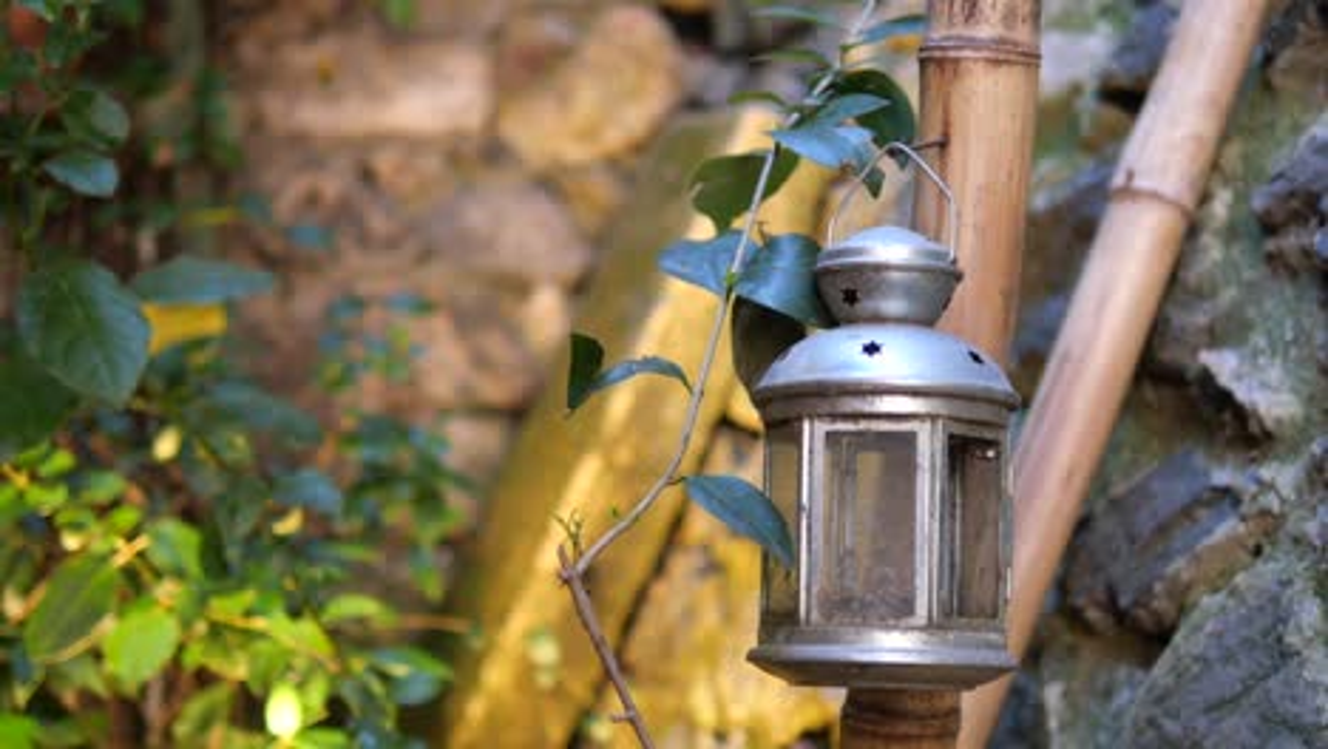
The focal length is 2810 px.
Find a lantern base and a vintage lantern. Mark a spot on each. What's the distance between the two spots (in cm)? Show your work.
Lantern base: at (889, 662), depth: about 114.4 cm
Vintage lantern: at (886, 480), depth: about 118.9 cm
Difference across the image: about 7.2 cm
Depth difference = 118.9 - 114.4 = 4.5 cm
Distance = sqrt(difference across the image^2 + depth difference^2) = sqrt(7.2^2 + 4.5^2) = 8.5 cm
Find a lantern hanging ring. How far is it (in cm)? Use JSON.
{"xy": [926, 168], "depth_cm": 124.4}
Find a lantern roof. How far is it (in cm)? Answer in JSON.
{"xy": [886, 367], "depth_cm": 115.6}
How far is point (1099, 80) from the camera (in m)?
1.594
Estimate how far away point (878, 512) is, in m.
1.190
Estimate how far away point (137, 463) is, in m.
1.630
